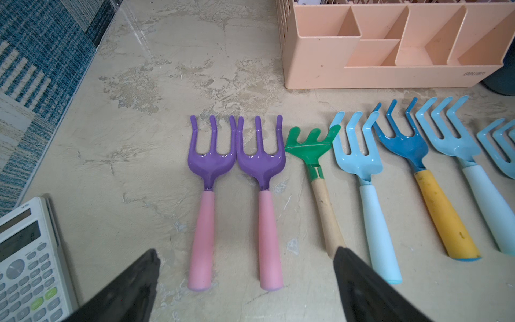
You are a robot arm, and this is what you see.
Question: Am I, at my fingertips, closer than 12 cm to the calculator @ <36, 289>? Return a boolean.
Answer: False

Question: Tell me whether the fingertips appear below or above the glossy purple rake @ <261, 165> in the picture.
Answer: The fingertips appear below the glossy purple rake @ <261, 165> in the picture.

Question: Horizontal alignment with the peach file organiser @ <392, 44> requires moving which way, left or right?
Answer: Looks like right.

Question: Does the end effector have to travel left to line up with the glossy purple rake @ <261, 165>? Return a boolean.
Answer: False

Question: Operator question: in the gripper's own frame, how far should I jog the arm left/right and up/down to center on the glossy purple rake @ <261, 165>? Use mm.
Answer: Move the gripper 17 mm right and 41 mm down.

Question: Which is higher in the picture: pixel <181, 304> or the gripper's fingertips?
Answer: In the picture, the gripper's fingertips appear higher than pixel <181, 304>.

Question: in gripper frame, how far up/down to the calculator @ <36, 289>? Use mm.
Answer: The up/down offset of the calculator @ <36, 289> from the tool axis, in the gripper frame, is 124 mm down.

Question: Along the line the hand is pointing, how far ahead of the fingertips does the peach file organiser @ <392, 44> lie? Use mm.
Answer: 251 mm in the pointing direction.

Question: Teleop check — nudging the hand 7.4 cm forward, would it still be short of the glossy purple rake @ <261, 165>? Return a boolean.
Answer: True

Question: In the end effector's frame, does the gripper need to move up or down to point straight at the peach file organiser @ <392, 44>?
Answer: It's up.

